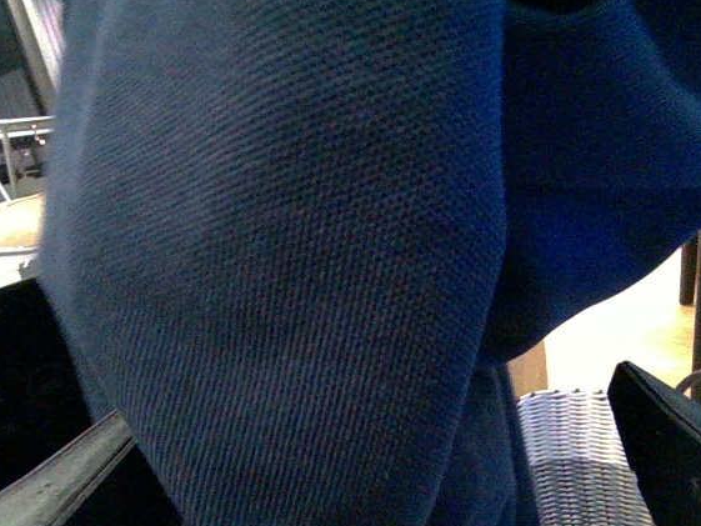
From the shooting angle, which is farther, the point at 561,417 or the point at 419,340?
the point at 561,417

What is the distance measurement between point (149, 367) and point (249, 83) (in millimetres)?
40

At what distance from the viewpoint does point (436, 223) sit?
61mm

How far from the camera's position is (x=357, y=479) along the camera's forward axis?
0.06m

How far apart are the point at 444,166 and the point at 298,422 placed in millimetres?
37

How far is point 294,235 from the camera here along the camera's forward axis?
0.199 feet

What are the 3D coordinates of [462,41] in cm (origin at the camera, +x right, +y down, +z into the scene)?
(1.3, -2.6, 5.9)

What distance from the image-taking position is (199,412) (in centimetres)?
6.6

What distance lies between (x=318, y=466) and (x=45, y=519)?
0.111 feet

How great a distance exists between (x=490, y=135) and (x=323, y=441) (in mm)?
44

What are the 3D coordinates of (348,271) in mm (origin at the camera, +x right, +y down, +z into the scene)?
(0, 1, 61)

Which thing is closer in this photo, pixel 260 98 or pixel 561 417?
pixel 260 98

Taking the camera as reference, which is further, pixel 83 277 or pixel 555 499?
pixel 555 499

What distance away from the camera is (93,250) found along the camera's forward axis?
0.226 feet

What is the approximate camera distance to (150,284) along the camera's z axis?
66 millimetres

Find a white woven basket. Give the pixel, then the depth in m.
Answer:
[587, 475], 0.593 m

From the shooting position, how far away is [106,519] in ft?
0.23

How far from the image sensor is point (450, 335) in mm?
63
